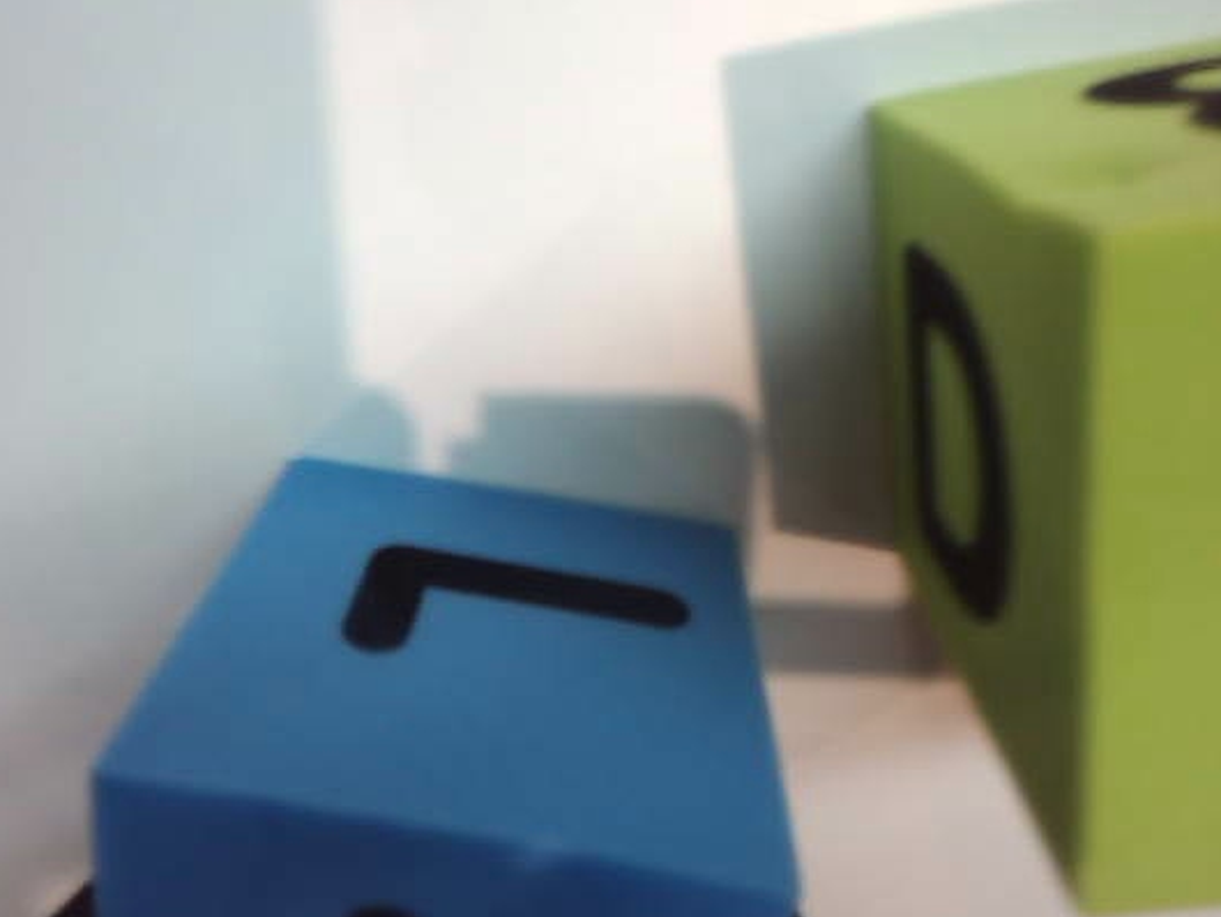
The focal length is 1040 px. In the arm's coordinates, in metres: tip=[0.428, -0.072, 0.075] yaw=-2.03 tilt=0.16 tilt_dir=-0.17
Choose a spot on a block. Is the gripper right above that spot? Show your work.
Block: at (450, 731)
Spot straight below the gripper: (484, 636)
Error right in the image ≈ 0.003 m
Error up in the image ≈ 0.021 m, after correcting for the viewing angle (in raw pixels, the point is below the landing spot)
Image right, in the arm's axes = (cos(yaw), sin(yaw)) = (cos(-2.03), sin(-2.03)) = (-0.443, -0.896)
Image up, in the arm's axes = (-sin(yaw), cos(yaw)) = (0.896, -0.443)
Move = error right × image right + error up × image up = 0.003 × (-0.443, -0.896) + 0.021 × (0.896, -0.443) = (0.017, -0.012) m
Goal = tip + move = (0.428, -0.072) + (0.017, -0.012) = (0.445, -0.084) m
Distance to move = √(0.017² + (-0.012)²) = 0.021 m
Lined up (within 0.02 m)? 0.021 ≥ 0.02, so no
